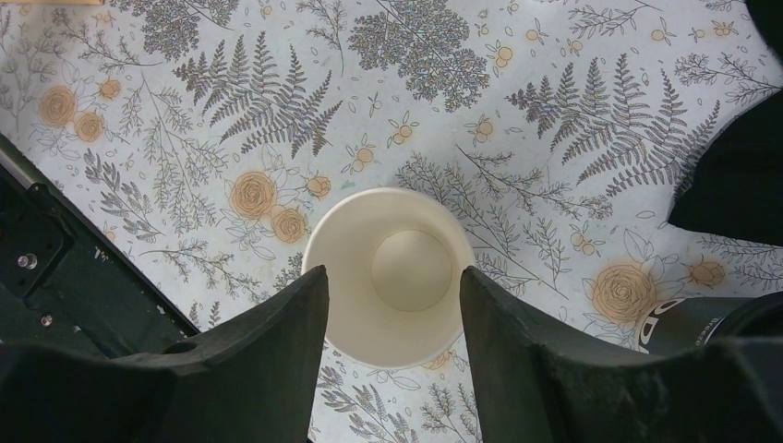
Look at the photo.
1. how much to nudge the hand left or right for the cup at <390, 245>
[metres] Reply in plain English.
Close to 0.003 m to the left.
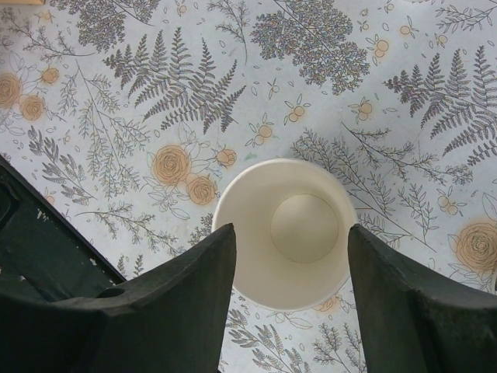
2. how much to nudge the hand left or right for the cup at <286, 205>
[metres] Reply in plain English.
Close to 0.005 m to the left.
